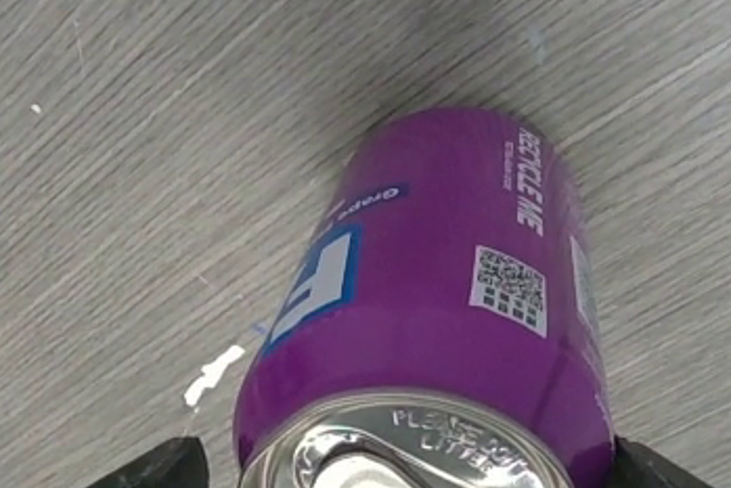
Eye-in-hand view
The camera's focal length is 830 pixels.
Q: What is the fingertip distance to the can at (426, 262), in cm? Round it. Don't use digits.
A: Four centimetres
